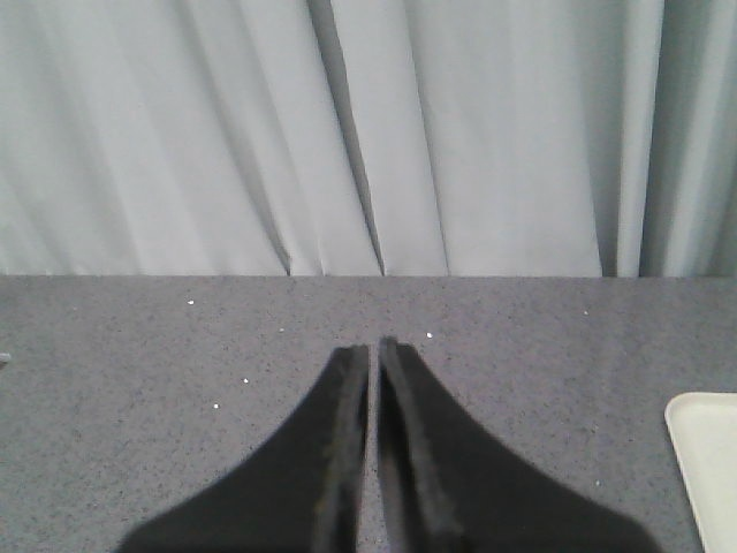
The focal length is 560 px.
> Find the depth of the point at (x=378, y=263).
772 mm
> Tell me how far into the scene the point at (x=555, y=348) sits, measured from the camera.
619 mm
> Work out which of the point at (x=641, y=126) and the point at (x=84, y=172) is closer to the camera.
The point at (x=641, y=126)
> How far off is the point at (x=555, y=348) from the point at (x=104, y=206)?
635 mm
